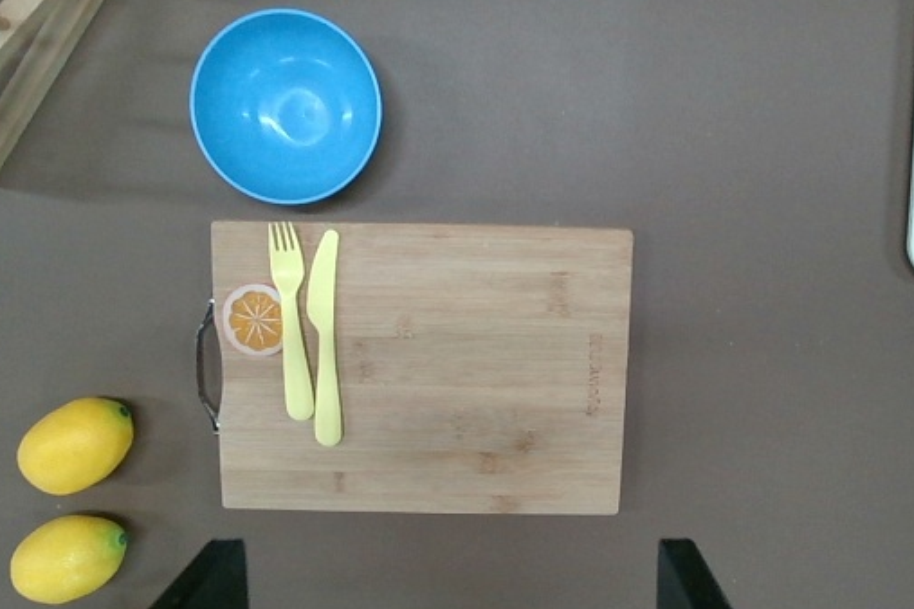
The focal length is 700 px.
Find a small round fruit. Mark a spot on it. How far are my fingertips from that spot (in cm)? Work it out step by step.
Where the fingertips would meet: pixel (454, 554), depth ~ 16.4 cm
Small round fruit: pixel (73, 554), depth ~ 53.7 cm
Ahead = object depth - fingertip depth = 53.7 - 16.4 = 37.3 cm
Right of the fingertips ~ -31.9 cm
Down from the fingertips ~ 14.2 cm
Distance = sqrt(ahead**2 + right**2 + down**2) = sqrt(37.3**2 + (-31.9)**2 + 14.2**2) = 51.1 cm
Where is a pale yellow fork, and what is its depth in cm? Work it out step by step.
Position in the image: (285, 254)
Edges: (282, 224), (304, 418)
Size in pixels = sqrt((304 - 282)**2 + (418 - 224)**2) = 195 px
Real size ~ 15.5 cm
Depth = focal length * real size / size in pixels = 700 * 15.5 / 195 = 55.6 cm
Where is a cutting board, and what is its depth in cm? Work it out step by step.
Position in the image: (482, 336)
Edges: (221, 364), (623, 373)
Size in pixels = sqrt((623 - 221)**2 + (373 - 364)**2) = 402 px
Real size ~ 32.3 cm
Depth = focal length * real size / size in pixels = 700 * 32.3 / 402 = 56.2 cm
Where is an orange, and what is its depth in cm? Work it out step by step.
Position in the image: (253, 323)
Edges: (252, 283), (252, 354)
Size in pixels = 354 - 283 = 71 px
Real size ~ 5.6 cm
Depth = focal length * real size / size in pixels = 700 * 5.6 / 71 = 55.2 cm
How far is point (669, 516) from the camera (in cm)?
59.7
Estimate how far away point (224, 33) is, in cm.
48.1
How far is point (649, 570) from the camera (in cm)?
60.3
